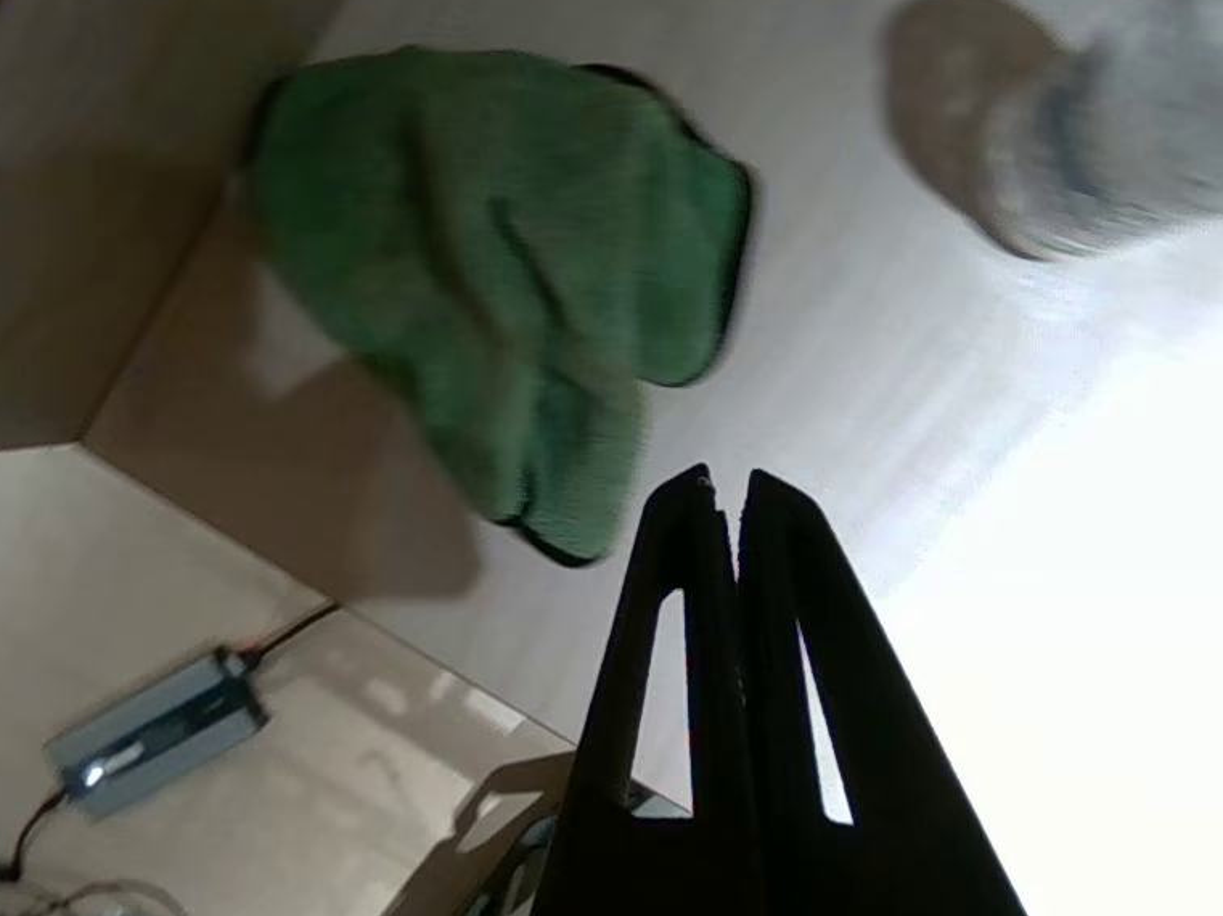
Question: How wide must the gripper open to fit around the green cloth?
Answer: Around 167 mm.

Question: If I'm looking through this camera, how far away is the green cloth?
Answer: Around 277 mm.

